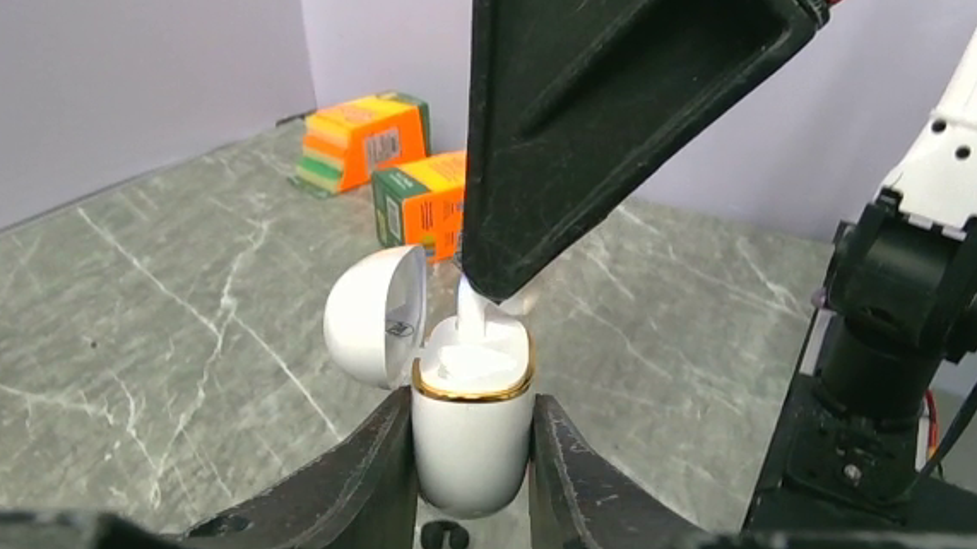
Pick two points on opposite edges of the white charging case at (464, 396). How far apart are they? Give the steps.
Physical size ≈ 5.2 cm
Opposite edges: (371, 255), (521, 483)
Apparent size = sqrt((521 - 371)^2 + (483 - 255)^2) = 273 px
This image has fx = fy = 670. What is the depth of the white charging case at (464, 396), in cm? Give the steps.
Depth = focal length * physical size / apparent size = 670 * 5.2 / 273 = 12.8 cm
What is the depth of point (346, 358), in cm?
11.4
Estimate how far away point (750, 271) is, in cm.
61.2
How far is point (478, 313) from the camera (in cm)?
13.5
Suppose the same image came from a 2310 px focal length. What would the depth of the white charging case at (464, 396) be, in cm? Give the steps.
Depth = focal length * physical size / apparent size = 2310 * 5.2 / 273 = 44.0 cm
